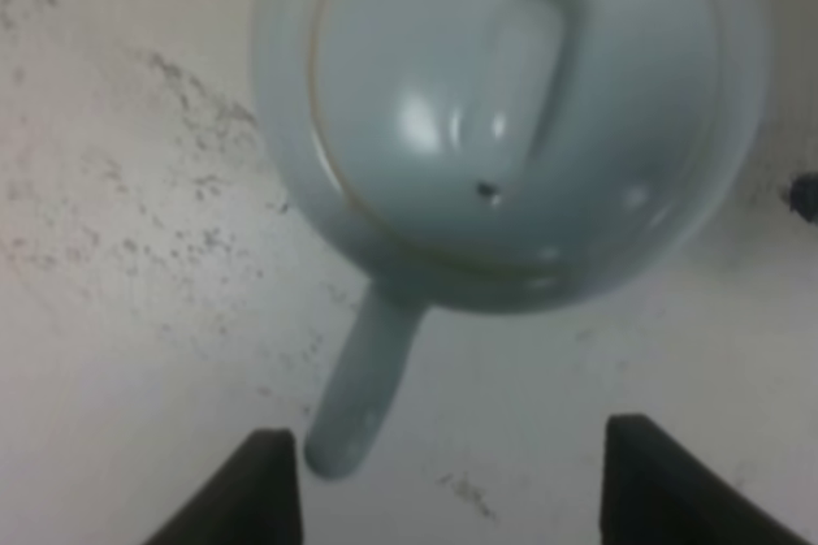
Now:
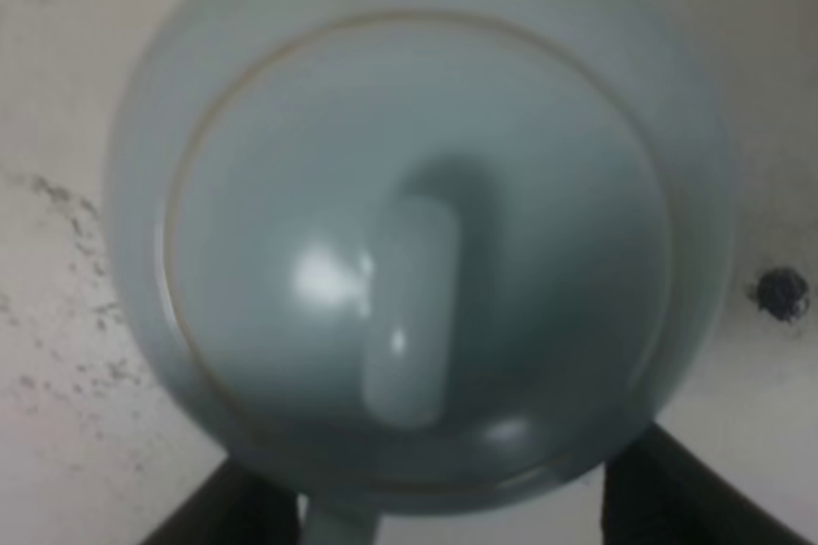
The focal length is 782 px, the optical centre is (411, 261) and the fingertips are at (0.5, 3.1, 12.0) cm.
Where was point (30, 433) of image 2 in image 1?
[128, 293]
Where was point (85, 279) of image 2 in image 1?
[188, 152]
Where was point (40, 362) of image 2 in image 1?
[143, 227]
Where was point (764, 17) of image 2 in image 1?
out of view
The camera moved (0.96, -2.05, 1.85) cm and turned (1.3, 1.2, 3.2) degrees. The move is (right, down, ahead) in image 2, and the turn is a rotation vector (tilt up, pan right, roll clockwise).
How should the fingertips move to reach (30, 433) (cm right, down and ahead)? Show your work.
In image 1: (128, 293)
Lens distortion: small
With the camera's turn undone = (128, 293) rotated by (-1.3, -1.2, -3.2) degrees = (112, 327)
Parallax in y = 327 - 433 = -106 px
Pixels from centre = 327 - 261 = 66 px
Depth = (focal length · move down - pixels from centre · move ahead) / parallax = (782 · (-2.05) - 66 · 1.85) / (-106) = (-1603.1 - 122.1) / (-106) = -1725.2 / (-106) = 16.3 cm
Right of the camera = (x - centre x) · depth / focal length = (30 - 411) · 16.3 / 782 = -7.9 cm
Down from the camera = (y - centre y) · depth / focal length = (433 - 261) · 16.3 / 782 = 3.6 cm
Offset = (right, down, depth) - fingertips = (-7.9, 3.6, 16.3) - (0.5, 3.1, 12.0) = (-8.4, 0.5, 4.3) cm
Between the fingers? no
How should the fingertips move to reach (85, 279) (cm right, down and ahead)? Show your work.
In image 1: (188, 152)
Lens distortion: small
With the camera's turn undone = (188, 152) rotated by (-1.3, -1.2, -3.2) degrees = (166, 183)
Parallax in y = 183 - 279 = -96 px
Pixels from centre = 183 - 261 = -78 px
Depth = (focal length · move down - pixels from centre · move ahead) / parallax = (782 · (-2.05) - (-78) · 1.85) / (-96) = (-1603.1 - (-144.3)) / (-96) = -1458.8 / (-96) = 15.2 cm
Right of the camera = (x - centre x) · depth / focal length = (85 - 411) · 15.2 / 782 = -6.3 cm
Down from the camera = (y - centre y) · depth / focal length = (279 - 261) · 15.2 / 782 = 0.3 cm
Offset = (right, down, depth) - fingertips = (-6.3, 0.3, 15.2) - (0.5, 3.1, 12.0) = (-6.8, -2.8, 3.2) cm
Between the fingers? no
